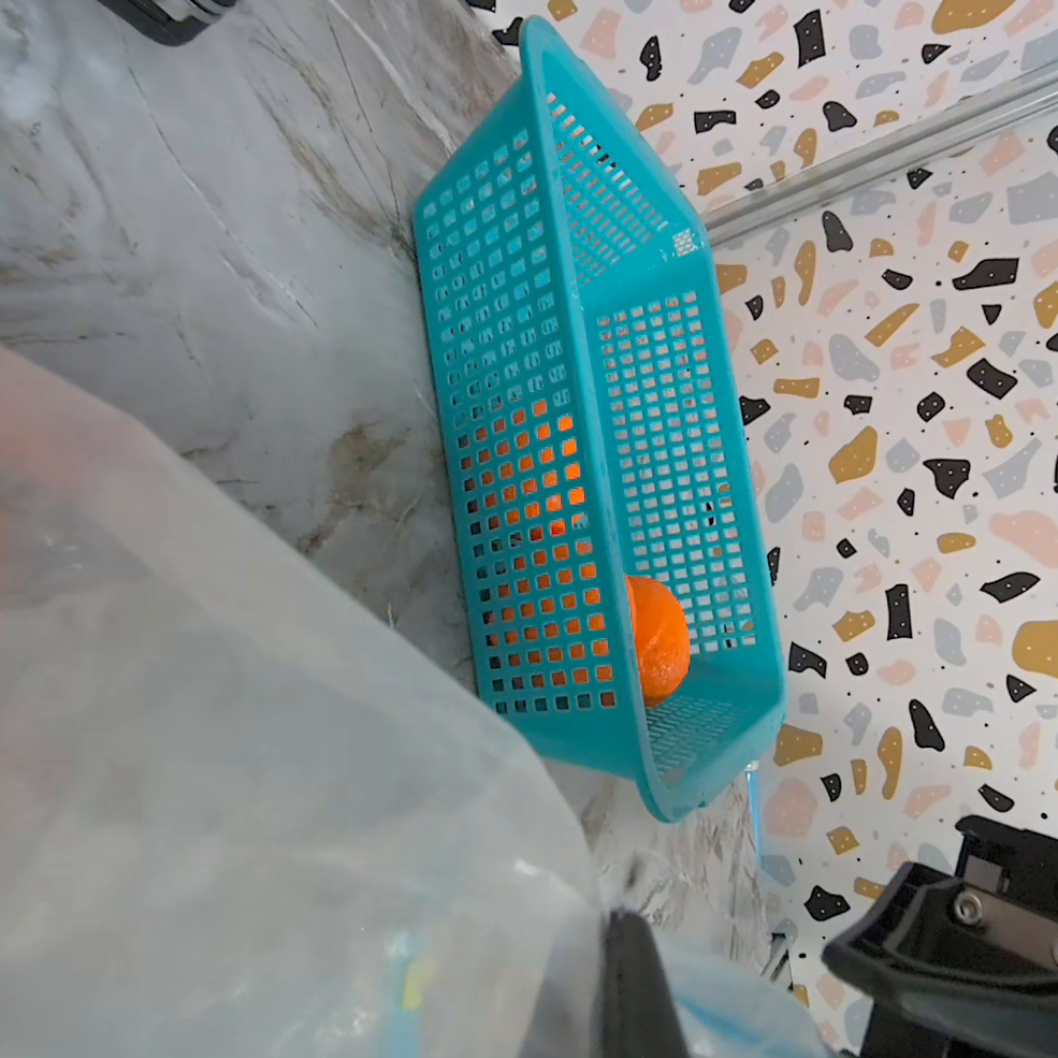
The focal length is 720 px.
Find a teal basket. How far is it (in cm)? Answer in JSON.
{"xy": [597, 468], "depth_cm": 31.1}
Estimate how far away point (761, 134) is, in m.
0.71
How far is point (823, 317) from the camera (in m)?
0.78
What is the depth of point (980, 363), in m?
0.71
